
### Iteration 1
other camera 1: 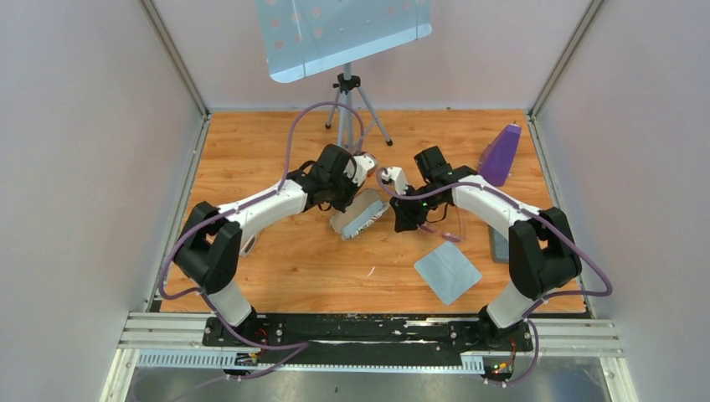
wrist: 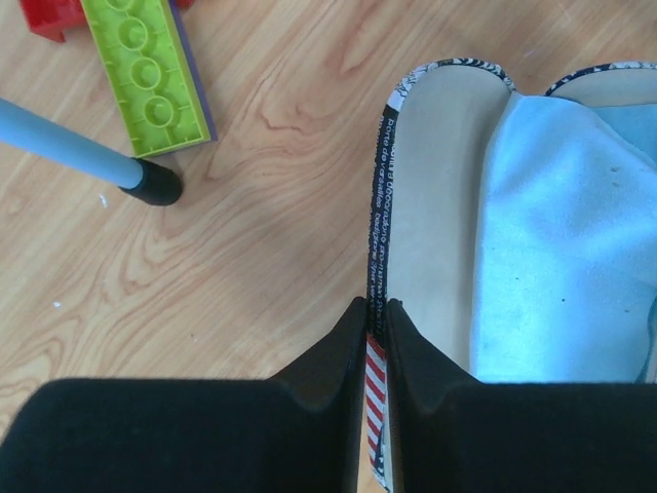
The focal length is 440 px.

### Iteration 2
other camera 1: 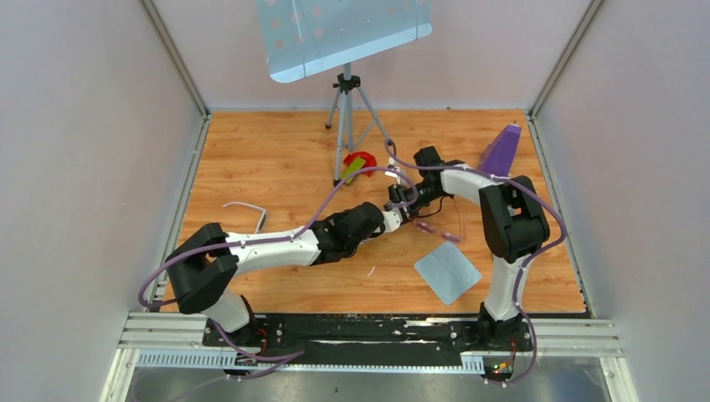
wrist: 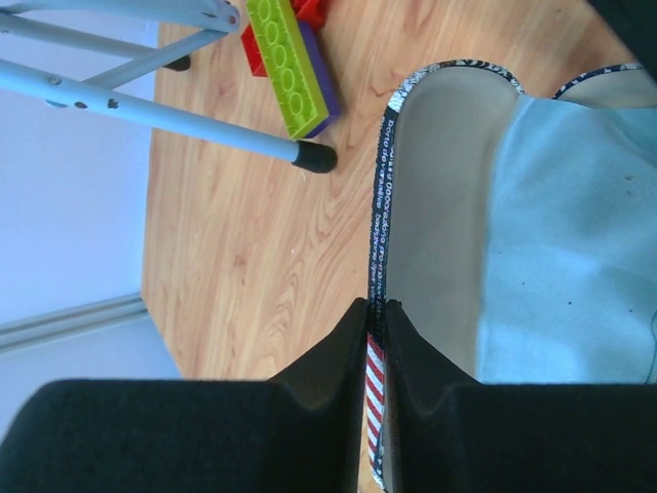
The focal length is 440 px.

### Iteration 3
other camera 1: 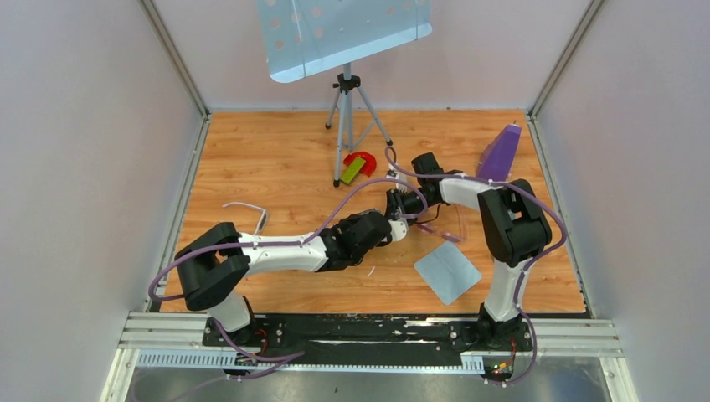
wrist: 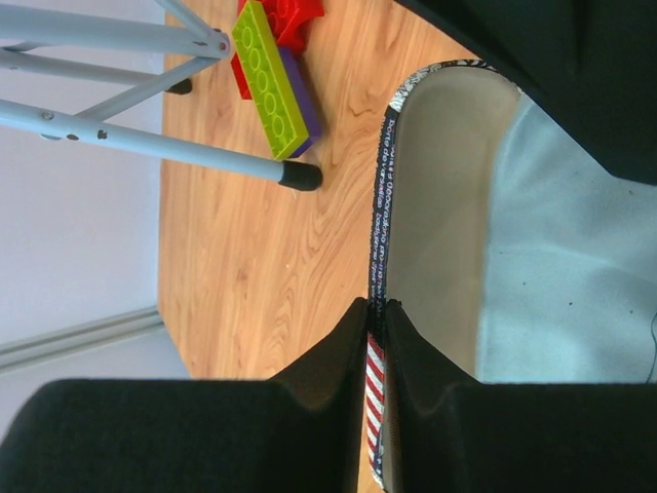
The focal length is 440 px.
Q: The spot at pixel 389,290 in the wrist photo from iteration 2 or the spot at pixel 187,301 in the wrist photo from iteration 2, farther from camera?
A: The spot at pixel 187,301 in the wrist photo from iteration 2
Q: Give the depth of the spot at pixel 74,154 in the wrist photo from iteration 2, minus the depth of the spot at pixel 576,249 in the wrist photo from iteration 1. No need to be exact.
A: 428mm
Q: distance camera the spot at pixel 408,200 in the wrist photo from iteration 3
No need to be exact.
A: 139mm
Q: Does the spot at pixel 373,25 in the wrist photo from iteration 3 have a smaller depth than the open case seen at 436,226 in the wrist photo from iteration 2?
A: No
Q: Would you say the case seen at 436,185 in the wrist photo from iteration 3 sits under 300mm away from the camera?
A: Yes
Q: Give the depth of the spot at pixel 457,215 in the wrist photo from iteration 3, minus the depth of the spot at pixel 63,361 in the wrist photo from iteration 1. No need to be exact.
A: -108mm
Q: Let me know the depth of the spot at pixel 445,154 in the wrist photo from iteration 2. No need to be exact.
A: 143mm
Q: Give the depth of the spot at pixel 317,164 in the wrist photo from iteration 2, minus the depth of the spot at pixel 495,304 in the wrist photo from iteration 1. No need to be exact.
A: 139mm
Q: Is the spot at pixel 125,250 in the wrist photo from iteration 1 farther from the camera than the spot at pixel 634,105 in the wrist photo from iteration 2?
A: Yes
